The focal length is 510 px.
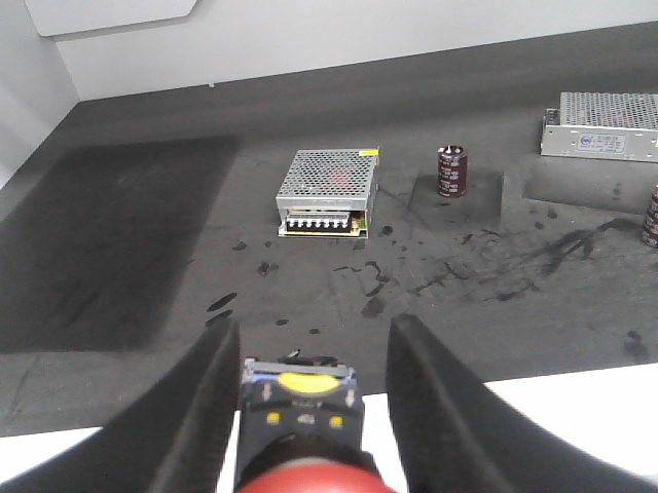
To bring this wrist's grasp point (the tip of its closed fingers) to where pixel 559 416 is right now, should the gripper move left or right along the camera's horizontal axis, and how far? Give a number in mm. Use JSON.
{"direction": "right", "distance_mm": 150}

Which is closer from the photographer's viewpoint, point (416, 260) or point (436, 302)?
point (436, 302)

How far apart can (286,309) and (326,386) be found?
34.5 cm

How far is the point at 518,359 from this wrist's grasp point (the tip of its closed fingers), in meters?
0.305

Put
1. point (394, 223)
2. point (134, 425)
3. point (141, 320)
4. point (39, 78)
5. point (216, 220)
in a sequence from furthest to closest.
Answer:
point (39, 78), point (216, 220), point (394, 223), point (141, 320), point (134, 425)

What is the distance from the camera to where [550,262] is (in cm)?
45.6

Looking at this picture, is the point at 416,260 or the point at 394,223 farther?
the point at 394,223

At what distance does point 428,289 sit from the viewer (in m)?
0.449

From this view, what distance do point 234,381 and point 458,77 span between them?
822 millimetres

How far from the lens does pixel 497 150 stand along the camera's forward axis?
0.628 meters

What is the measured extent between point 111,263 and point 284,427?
1.603ft

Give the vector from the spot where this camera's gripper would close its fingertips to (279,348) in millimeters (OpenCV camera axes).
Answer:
(-30, 72, 294)

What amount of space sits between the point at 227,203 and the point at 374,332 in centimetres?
27.2

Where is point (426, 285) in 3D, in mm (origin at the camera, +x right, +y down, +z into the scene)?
(98, 54, 453)

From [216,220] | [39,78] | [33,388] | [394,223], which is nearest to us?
[33,388]

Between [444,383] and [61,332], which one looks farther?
[61,332]

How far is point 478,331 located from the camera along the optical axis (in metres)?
0.403

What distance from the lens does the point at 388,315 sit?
0.428 meters

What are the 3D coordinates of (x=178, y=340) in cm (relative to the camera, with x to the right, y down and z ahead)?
(-11.8, 10.0, 43.9)

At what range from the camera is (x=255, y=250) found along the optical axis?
0.528 metres

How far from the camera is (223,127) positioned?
31.37 inches

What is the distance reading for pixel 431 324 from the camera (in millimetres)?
416

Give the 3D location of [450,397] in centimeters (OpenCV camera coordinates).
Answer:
(2.2, 2.8, 8.3)

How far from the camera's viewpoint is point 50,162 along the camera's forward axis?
77.6 cm

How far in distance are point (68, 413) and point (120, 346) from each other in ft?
0.217

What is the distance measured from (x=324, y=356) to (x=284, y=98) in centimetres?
56.8

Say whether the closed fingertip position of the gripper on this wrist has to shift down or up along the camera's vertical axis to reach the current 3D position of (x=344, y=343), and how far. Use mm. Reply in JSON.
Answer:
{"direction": "down", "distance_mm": 67}
